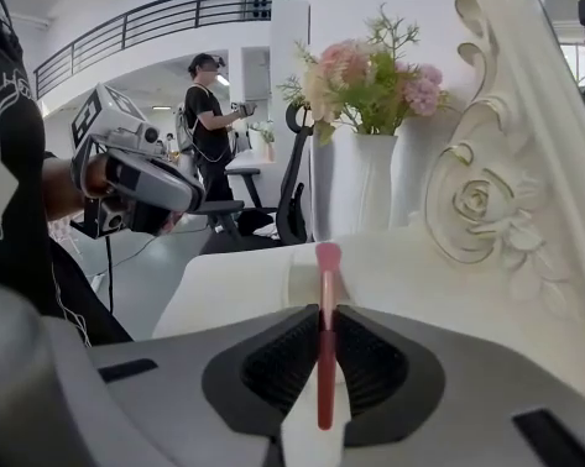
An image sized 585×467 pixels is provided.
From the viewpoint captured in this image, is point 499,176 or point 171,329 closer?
point 499,176

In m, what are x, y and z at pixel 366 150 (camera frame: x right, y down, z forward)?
(0.107, -0.124, 0.244)

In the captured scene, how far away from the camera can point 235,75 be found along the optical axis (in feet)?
8.15

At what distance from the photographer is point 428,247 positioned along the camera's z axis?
0.711 ft

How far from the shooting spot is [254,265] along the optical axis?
1.236 feet

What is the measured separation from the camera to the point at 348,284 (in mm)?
194

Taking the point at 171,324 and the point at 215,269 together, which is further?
the point at 215,269

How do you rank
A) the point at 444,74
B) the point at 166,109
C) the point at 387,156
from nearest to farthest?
the point at 444,74 → the point at 387,156 → the point at 166,109

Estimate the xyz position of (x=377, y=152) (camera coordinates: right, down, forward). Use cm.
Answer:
(12.4, -12.0, 24.1)

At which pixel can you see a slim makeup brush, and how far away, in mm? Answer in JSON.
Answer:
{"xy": [325, 353], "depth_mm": 104}

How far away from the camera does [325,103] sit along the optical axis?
195 millimetres

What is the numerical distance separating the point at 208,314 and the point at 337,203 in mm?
671

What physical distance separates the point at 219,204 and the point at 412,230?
734 mm

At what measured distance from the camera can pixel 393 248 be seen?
23.9 centimetres

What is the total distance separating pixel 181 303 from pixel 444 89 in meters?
0.50

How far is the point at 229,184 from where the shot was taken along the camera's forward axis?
1.39m

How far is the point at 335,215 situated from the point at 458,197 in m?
0.71

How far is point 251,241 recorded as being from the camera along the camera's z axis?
41.03 inches
